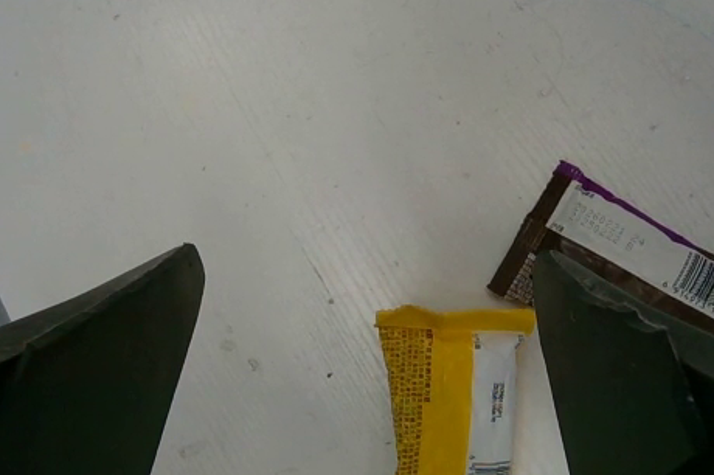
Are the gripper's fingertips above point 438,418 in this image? Yes.
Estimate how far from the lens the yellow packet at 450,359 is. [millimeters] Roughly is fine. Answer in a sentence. The camera depth at the yellow packet at 450,359 is 238 millimeters.
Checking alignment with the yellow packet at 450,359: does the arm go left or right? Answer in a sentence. To bring the tool in line with the yellow packet at 450,359, nudge it right.
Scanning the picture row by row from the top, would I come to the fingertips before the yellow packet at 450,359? Yes.
